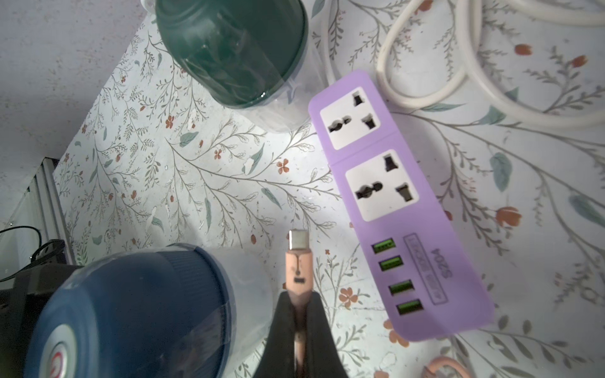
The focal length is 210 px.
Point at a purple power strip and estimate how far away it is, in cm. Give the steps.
Pixel: (440, 302)
Opposite edges: (355, 230), (432, 191)
Apparent size = √((432 - 355)² + (230 - 191)²) = 86 px
Real size ≈ 4.8 cm
Distance from the camera = focal length × real size / apparent size = 210 × 4.8 / 86 = 11.7 cm
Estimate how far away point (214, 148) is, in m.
0.241
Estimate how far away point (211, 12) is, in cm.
10.5
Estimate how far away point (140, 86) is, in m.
0.341
